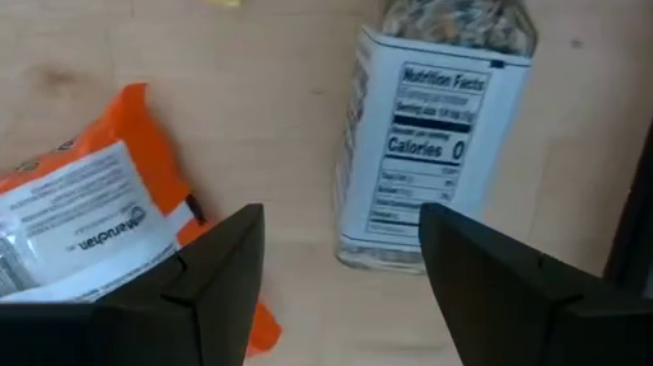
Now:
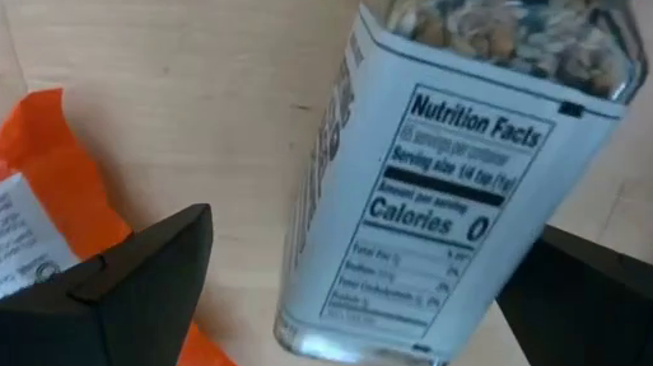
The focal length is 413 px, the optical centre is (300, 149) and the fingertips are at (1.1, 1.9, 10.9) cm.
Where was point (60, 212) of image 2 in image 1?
[144, 171]
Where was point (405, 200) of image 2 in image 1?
[409, 136]
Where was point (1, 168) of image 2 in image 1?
[110, 135]
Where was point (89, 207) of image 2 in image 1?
[163, 170]
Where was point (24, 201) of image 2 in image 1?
[124, 160]
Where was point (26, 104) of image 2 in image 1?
[123, 93]
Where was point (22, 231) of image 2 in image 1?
[123, 182]
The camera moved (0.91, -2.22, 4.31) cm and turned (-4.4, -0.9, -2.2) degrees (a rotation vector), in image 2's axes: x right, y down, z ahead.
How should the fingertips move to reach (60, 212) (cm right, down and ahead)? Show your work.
Same point in image 1: (144, 171)
Lens distortion: small
Corrected for the turn = (144, 171) rotated by (4.4, 0.9, 2.2) degrees = (151, 133)
Shift in x = 151 - 60 = 91 px
Pixels from centre = 151 - 300 = -149 px
Depth = (focal length * move right - pixels from centre * move ahead) / shift = (413 * 0.91 - (-149) * 4.31) / 91 = (375.83 - (-642.19)) / 91 = 1018.02 / 91 = 11.2 cm
Right of the camera = (x - centre x) * depth / focal length = (60 - 300) * 11.2 / 413 = -6.5 cm
Down from the camera = (y - centre y) * depth / focal length = (212 - 149) * 11.2 / 413 = 1.7 cm
Offset = (right, down, depth) - fingertips = (-6.5, 1.7, 11.2) - (1.1, 1.9, 10.9) = (-7.6, -0.2, 0.3) cm
Between the fingers? no
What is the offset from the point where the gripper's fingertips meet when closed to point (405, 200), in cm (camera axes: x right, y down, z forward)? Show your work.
Same point in image 1: (409, 136)
Lens distortion: small
Corrected for the turn = (409, 136) rotated by (4.4, 0.9, 2.2) degrees = (418, 108)
Shift in y = 108 - 200 = -92 px
Pixels from centre = 108 - 149 = -41 px
Depth = (focal length * move down - pixels from centre * move ahead) / shift = (413 * (-2.22) - (-41) * 4.31) / (-92) = (-916.86 - (-176.71)) / (-92) = -740.15 / (-92) = 8.0 cm
Right of the camera = (x - centre x) * depth / focal length = (405 - 300) * 8.0 / 413 = 2.0 cm
Down from the camera = (y - centre y) * depth / focal length = (200 - 149) * 8.0 / 413 = 1.0 cm
Offset = (right, down, depth) - fingertips = (2.0, 1.0, 8.0) - (1.1, 1.9, 10.9) = (0.9, -0.9, -2.9) cm
Between the fingers? no
